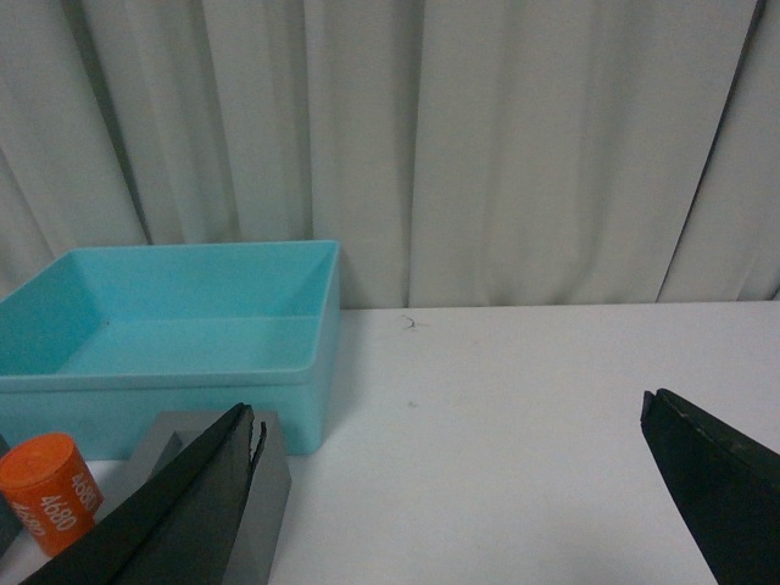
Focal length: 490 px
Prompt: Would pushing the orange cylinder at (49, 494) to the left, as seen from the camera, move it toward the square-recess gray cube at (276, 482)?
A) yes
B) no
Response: B)

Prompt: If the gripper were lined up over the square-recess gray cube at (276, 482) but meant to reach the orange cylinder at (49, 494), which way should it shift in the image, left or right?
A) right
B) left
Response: B)

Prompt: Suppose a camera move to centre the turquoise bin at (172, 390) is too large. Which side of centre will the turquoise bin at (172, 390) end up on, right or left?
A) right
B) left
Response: A)

